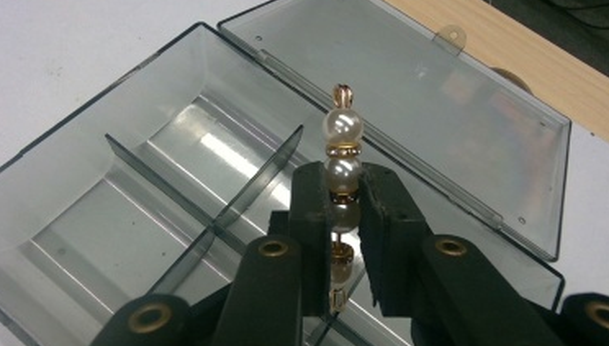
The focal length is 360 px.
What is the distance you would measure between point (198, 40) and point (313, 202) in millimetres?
117

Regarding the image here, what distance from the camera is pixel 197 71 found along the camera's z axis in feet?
0.58

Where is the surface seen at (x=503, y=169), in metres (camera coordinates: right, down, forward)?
(0.109, -0.002, 0.192)

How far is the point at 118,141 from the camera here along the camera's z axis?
0.495ft

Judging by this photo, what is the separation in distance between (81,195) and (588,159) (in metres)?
0.28

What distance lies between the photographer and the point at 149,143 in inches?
6.88

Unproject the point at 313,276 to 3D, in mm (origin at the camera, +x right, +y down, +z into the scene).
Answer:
(2, 22, 77)

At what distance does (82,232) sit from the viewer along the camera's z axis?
155 millimetres

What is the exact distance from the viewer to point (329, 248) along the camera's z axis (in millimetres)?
77

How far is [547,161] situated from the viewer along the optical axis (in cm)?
20.1

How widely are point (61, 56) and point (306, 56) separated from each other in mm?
132

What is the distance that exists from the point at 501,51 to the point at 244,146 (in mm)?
226

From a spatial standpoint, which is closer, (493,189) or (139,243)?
(139,243)

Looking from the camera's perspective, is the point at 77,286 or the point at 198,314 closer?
the point at 198,314

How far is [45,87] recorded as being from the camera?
7.16 inches

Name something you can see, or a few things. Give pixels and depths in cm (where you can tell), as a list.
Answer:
- clear grey compartment box [128, 189]
- pearl-and-gold bead pin [342, 151]: 9.7 cm

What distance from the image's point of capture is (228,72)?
0.18 meters

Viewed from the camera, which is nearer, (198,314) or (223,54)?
(198,314)
